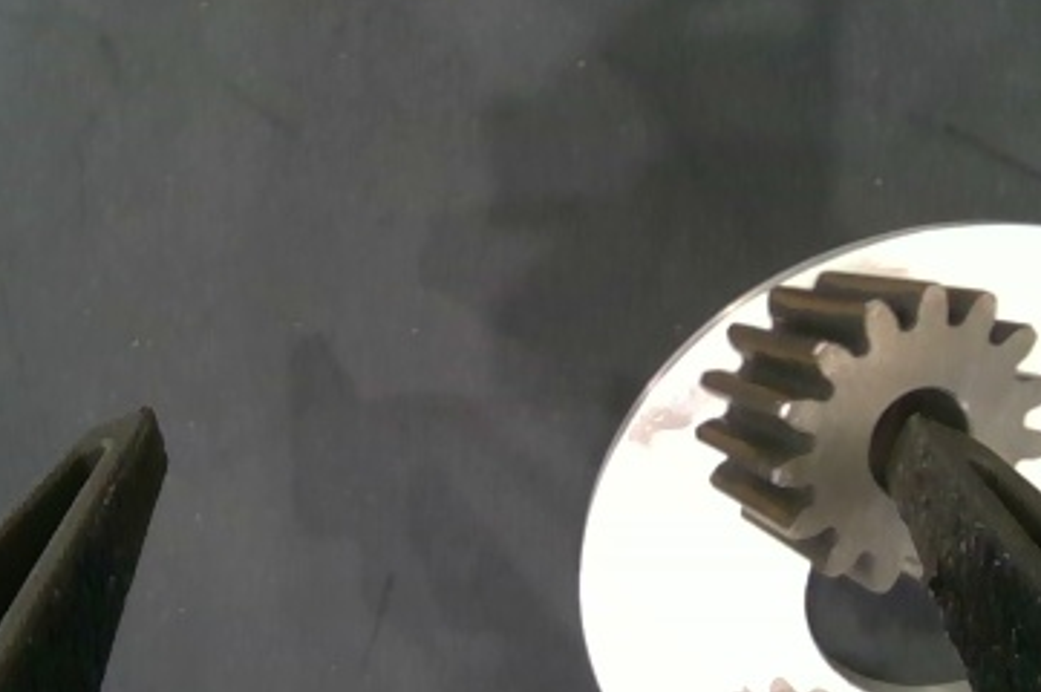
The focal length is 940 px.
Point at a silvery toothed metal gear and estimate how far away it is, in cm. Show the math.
Location: (880, 350)
Opposite edges: (753, 520), (989, 295)
Span in pixels = √((989 − 753)² + (520 − 295)²) = 326 px
Real span ≈ 4.0 cm
Depth = focal length × real span ÷ span in pixels = 940 × 4.0 ÷ 326 = 11.5 cm
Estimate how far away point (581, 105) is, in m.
0.16
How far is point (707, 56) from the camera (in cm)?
15.8
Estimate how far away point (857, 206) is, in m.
0.16
